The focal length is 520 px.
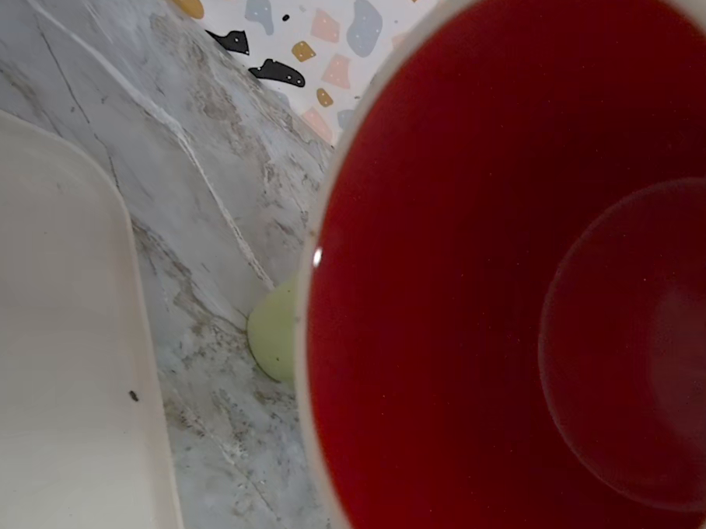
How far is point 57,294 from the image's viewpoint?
0.30 metres

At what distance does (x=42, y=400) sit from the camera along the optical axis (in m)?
0.27

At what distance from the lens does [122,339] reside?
1.036 feet

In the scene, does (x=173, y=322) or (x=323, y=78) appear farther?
(x=323, y=78)

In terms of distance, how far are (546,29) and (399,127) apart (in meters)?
0.03

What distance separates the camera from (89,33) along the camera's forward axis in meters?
0.40

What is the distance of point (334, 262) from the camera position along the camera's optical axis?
0.09m

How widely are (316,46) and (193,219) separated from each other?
256mm

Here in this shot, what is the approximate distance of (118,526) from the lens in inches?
10.62

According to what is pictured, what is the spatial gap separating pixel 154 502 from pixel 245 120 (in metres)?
0.32

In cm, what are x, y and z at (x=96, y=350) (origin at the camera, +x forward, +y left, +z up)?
(30.1, 12.1, -4.3)

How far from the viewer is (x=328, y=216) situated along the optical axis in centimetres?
8.5

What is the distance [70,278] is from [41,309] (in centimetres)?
2.3

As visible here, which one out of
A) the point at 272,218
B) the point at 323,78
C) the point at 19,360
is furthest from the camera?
the point at 323,78

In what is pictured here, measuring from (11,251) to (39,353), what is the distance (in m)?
0.05

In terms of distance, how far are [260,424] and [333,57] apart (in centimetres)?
37.2

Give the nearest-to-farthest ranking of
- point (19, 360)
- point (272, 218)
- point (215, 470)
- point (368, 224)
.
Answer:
point (368, 224) → point (19, 360) → point (215, 470) → point (272, 218)

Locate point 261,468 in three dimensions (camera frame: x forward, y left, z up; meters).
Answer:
(0.359, 0.057, -0.127)

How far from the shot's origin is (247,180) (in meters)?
0.48

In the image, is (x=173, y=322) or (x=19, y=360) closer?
(x=19, y=360)

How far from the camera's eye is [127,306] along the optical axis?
32.7cm

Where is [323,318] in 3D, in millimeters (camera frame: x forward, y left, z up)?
(84, 4, -8)

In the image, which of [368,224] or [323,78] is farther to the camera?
[323,78]
